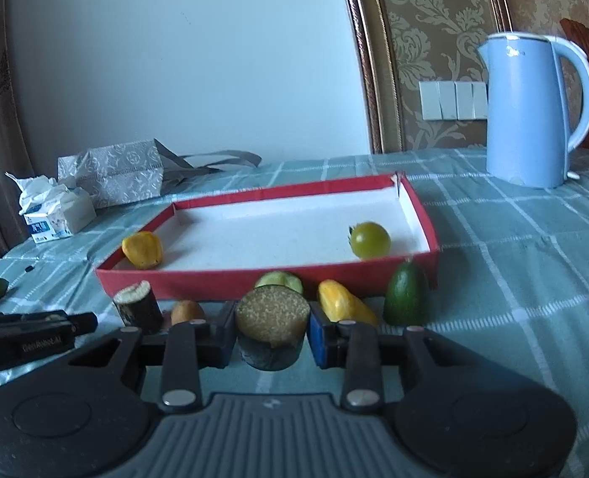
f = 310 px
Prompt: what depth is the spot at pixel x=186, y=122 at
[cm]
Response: Around 79.9 cm

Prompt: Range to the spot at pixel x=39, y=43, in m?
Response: Around 0.697 m

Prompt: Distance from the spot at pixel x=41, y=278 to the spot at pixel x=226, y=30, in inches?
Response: Around 28.1 in

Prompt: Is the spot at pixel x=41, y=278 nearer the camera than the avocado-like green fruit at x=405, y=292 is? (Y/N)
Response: N

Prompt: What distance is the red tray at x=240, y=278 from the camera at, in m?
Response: Around 0.236 m

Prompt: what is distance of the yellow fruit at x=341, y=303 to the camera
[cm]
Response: Around 18.7 cm

